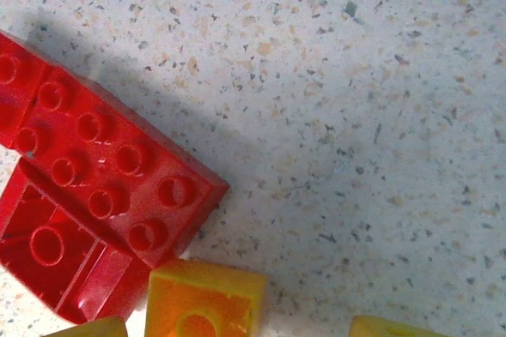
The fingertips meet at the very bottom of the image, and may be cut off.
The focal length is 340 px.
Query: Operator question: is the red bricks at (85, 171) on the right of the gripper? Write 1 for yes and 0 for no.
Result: 0
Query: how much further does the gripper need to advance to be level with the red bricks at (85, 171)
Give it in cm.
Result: roughly 2.9 centimetres
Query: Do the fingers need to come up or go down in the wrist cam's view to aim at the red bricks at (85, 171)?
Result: up
